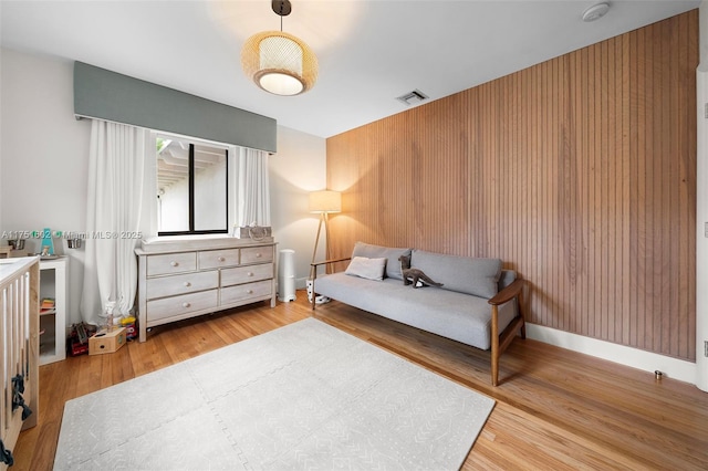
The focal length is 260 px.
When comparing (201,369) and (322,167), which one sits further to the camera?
(322,167)

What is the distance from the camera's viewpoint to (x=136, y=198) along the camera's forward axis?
272 centimetres

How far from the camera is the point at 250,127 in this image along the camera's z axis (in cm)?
348

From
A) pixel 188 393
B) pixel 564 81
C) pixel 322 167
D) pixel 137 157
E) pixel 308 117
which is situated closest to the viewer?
pixel 188 393

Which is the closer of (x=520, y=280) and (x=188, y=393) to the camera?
(x=188, y=393)

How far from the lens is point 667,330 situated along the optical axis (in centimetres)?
193

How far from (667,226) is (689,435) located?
1.37 metres

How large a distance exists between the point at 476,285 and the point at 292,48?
8.18 ft

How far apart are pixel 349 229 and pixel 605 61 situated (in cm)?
333

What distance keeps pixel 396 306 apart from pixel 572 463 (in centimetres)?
145

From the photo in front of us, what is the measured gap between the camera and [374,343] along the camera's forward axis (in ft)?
8.24

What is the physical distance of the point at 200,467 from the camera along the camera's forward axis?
4.07ft

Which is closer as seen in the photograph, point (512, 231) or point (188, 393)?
point (188, 393)

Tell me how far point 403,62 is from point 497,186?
1.56 metres

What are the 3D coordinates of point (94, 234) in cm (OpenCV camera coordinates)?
(-251, -1, 248)

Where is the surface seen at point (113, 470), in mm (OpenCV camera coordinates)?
(-1140, 1114, 1216)

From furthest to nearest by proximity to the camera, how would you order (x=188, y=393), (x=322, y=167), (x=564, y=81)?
(x=322, y=167)
(x=564, y=81)
(x=188, y=393)

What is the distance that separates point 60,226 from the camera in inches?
94.3

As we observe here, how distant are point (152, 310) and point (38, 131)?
1884 millimetres

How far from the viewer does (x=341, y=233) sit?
14.4ft

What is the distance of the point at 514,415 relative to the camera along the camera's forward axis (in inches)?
61.9

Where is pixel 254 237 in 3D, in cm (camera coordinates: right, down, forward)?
(-130, 2, 338)

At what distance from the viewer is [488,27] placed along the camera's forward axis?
1949mm
